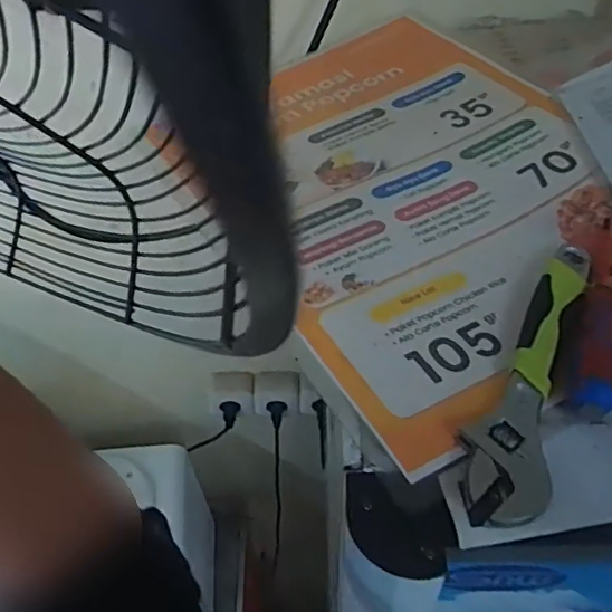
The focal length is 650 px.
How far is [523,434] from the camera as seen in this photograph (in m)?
0.34

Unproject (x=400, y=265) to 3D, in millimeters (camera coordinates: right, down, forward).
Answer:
(64, -27, 440)

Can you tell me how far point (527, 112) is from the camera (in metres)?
0.54

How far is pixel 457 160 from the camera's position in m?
0.52

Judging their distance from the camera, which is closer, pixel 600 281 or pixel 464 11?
pixel 600 281

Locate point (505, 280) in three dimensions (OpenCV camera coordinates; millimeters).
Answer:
(131, -17, 429)

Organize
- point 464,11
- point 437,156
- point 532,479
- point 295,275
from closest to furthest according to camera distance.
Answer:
point 532,479 → point 295,275 → point 437,156 → point 464,11

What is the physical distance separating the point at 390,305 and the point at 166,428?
0.86m

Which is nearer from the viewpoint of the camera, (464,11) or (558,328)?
(558,328)

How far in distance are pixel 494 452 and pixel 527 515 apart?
3.3cm

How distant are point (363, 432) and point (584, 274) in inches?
7.46

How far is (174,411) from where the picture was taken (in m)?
1.17

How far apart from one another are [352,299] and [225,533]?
3.686 feet

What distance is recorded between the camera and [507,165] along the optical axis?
0.50 m

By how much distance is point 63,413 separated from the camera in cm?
117.0

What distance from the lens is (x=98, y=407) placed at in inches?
46.21

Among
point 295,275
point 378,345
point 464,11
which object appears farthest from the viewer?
point 464,11

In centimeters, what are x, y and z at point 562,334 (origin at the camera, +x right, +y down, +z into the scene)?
(14.8, 1.6, 37.6)

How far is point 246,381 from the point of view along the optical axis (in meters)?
1.17

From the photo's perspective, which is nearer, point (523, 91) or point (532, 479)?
point (532, 479)

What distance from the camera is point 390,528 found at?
0.32 m

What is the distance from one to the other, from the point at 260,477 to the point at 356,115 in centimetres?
97.2

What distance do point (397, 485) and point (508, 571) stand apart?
7.9 centimetres
